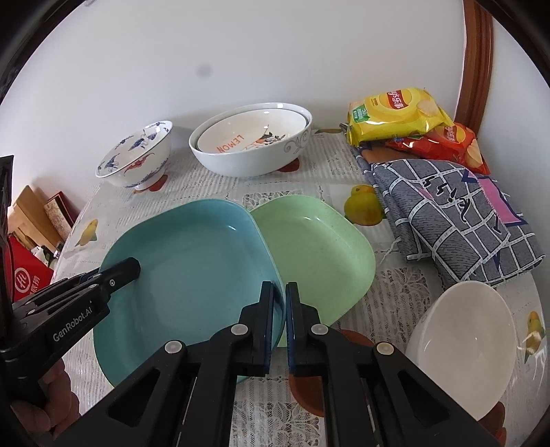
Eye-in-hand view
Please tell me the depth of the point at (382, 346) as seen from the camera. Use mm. The point at (382, 346) sits about 65 millimetres away.
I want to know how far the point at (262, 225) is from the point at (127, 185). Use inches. The distance is about 10.5 inches.
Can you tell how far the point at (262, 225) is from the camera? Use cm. Depth: 23.7 centimetres.
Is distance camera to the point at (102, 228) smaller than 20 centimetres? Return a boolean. False
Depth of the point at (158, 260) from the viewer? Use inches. Looks like 6.9 inches.
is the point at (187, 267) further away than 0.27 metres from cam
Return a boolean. False
